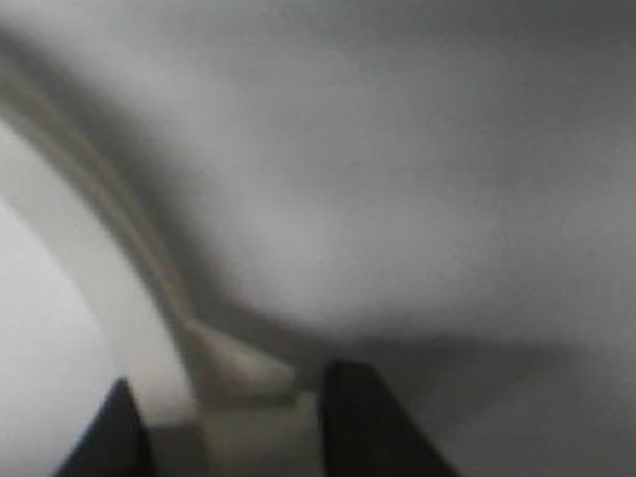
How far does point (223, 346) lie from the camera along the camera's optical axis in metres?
0.11

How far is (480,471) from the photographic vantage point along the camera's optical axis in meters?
0.12

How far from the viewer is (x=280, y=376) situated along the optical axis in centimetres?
11.3

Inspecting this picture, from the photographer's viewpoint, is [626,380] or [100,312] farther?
[626,380]

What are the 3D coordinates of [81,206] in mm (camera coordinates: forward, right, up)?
(97, -22, 3)

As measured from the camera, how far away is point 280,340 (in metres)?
0.12

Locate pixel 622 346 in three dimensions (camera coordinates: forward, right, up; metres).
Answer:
(0.122, 0.034, -0.012)

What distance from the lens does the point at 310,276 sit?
0.12 m

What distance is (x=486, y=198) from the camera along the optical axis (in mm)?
118

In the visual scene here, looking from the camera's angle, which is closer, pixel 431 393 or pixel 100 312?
pixel 100 312

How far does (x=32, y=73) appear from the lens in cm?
11.3

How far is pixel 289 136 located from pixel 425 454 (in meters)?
0.04

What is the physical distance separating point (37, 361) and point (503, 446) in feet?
0.18

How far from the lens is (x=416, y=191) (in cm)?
11.8

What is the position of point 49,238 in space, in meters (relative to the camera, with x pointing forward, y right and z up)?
(0.097, -0.025, 0.000)

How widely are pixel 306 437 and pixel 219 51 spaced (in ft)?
0.14

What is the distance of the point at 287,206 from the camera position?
0.12 m

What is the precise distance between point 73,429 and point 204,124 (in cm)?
3.9

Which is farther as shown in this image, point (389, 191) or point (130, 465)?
point (389, 191)
